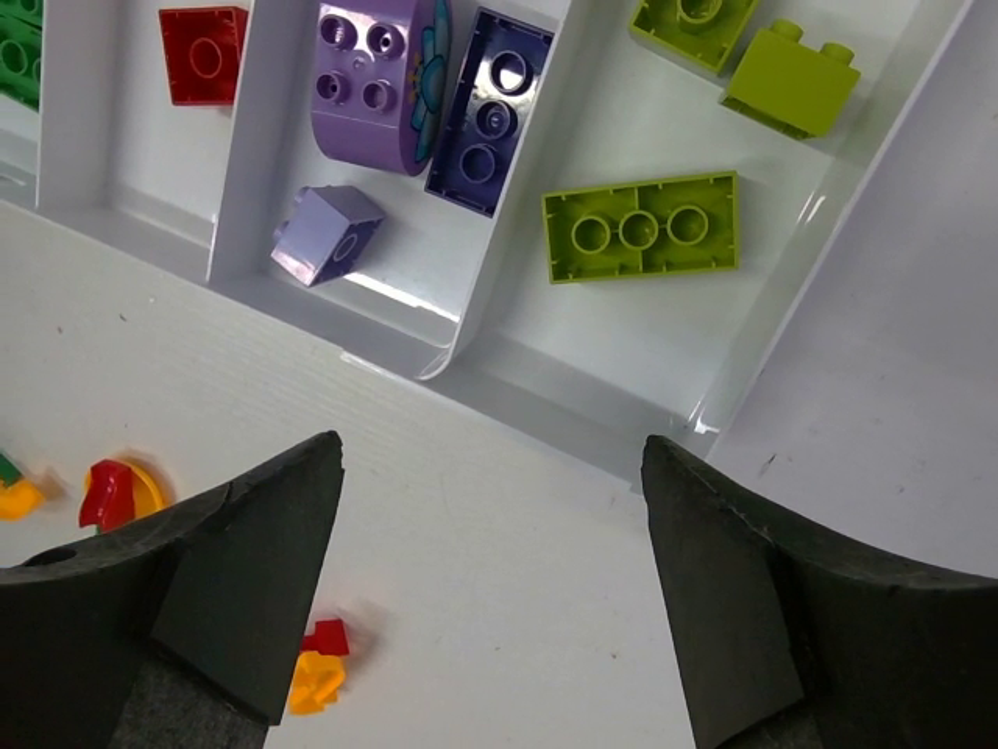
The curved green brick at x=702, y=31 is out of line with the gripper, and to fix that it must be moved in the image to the left.
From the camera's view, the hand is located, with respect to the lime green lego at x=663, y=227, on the left.
